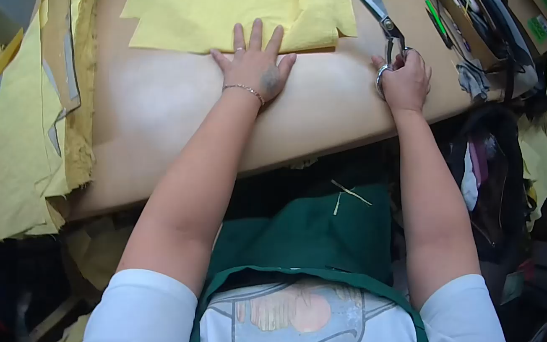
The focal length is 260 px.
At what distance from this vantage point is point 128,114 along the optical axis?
35.9 cm

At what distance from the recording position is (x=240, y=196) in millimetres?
826

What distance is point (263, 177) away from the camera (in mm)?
821

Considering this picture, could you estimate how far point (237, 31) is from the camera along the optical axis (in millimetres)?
362

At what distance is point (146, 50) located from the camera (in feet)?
1.198

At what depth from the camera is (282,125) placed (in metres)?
0.365

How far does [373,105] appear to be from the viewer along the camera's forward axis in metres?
0.373

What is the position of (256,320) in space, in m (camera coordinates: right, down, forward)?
(-0.013, 0.130, 0.196)

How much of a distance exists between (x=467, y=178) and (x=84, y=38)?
78.7 cm

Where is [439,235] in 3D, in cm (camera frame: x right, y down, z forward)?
(19.3, 7.8, 24.8)

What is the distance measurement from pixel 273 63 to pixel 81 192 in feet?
1.194

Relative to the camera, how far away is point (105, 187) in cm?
34.3

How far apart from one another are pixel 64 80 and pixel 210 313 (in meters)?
0.383

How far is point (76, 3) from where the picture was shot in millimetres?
279

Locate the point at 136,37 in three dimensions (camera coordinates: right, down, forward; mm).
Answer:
(-238, -231, 361)

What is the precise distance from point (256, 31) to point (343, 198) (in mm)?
323
